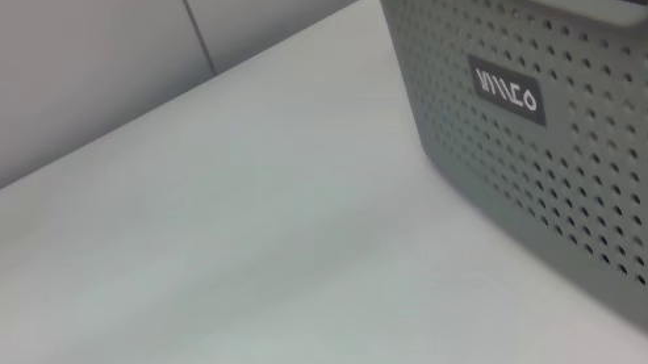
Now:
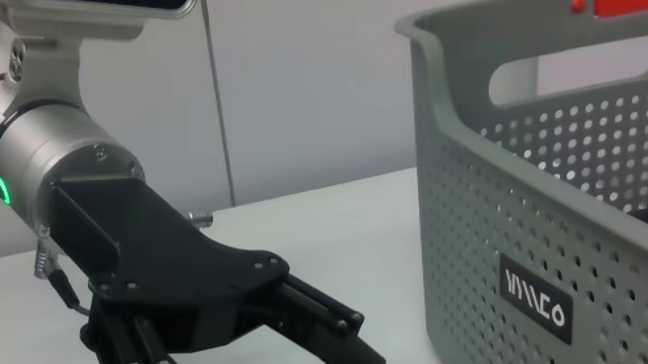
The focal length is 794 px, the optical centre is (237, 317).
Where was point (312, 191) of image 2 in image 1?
[288, 39]
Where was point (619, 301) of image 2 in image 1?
[578, 72]
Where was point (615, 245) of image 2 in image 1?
[563, 19]
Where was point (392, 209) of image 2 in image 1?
[370, 37]
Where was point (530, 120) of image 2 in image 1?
out of view
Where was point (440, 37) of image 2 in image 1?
out of view
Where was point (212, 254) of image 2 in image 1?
moved
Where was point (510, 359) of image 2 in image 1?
[499, 155]
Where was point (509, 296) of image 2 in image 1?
[484, 94]
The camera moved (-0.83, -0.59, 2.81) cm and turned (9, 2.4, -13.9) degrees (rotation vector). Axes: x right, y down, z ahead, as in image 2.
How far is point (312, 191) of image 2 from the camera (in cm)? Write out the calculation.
Match in image 1: (288, 39)
Lens distortion: small
With the camera's turn undone = (288, 39) rotated by (-9, -2.4, 13.9) degrees = (301, 188)
Disparity in x = 301 - 312 = -11 px
Pixels from centre = 301 - 237 = 64 px
Depth = (focal length * move right - pixels from centre * move ahead) / disparity = (794 * (-0.83) - 64 * 2.81) / (-11) = (-659.02 - 179.84) / (-11) = -838.86 / (-11) = 76.3 cm
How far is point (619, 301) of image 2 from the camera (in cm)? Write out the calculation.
Match in image 1: (578, 72)
Lens distortion: small
With the camera's turn undone = (578, 72) rotated by (-9, -2.4, 13.9) degrees = (563, 285)
Disparity in x = 563 - 619 = -56 px
Pixels from centre = 563 - 237 = 326 px
Depth = (focal length * move right - pixels from centre * move ahead) / disparity = (794 * (-0.83) - 326 * 2.81) / (-56) = (-659.02 - 916.06) / (-56) = -1575.08 / (-56) = 28.1 cm
